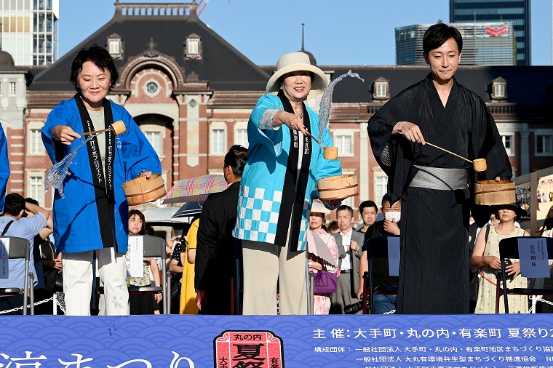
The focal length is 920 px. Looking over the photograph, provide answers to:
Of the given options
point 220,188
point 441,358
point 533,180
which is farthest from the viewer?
point 220,188

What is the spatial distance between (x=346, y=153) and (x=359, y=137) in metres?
0.98

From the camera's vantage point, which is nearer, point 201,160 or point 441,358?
point 441,358

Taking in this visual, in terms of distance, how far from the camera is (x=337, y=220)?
11859 mm

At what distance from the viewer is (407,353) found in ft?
13.3

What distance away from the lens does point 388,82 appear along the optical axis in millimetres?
46875

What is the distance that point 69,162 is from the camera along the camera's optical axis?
5203 mm

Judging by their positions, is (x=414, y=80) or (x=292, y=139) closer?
(x=292, y=139)

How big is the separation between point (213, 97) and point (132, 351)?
39.4 metres

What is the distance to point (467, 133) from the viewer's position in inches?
205

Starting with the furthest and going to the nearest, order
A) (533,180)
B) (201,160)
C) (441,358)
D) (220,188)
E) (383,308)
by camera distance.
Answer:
(201,160) > (220,188) > (533,180) > (383,308) > (441,358)

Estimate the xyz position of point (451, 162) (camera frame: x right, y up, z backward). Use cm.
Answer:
(98, 12, -514)

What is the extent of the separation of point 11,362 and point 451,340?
1.92 m

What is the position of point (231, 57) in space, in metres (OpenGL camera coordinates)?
(-2.25, 6.29, -45.41)

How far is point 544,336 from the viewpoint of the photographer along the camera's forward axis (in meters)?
4.08

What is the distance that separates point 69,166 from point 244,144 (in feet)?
125

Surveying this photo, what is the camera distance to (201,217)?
23.3 ft

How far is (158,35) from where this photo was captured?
46.2 metres

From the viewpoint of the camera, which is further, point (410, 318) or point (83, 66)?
point (83, 66)

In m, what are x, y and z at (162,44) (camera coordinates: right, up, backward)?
(-5.69, 7.00, -45.81)

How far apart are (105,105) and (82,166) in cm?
45

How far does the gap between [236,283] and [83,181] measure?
1284mm

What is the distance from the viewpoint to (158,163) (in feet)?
18.4
